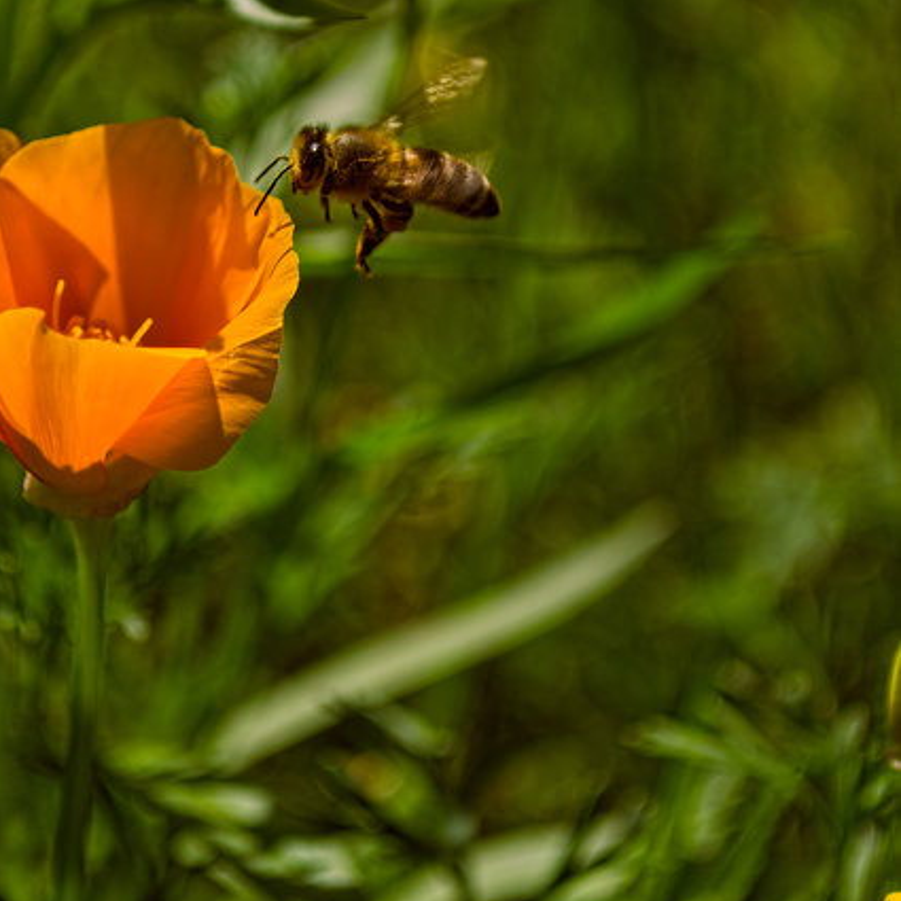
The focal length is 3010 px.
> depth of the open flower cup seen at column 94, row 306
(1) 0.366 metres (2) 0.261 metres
2
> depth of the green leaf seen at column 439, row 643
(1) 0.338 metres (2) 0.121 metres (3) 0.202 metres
1
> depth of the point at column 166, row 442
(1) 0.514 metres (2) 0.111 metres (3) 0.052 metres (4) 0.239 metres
4
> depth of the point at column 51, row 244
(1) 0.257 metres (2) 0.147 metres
1
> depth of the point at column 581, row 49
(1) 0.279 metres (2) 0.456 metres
2
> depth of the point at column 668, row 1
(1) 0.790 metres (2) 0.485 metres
2
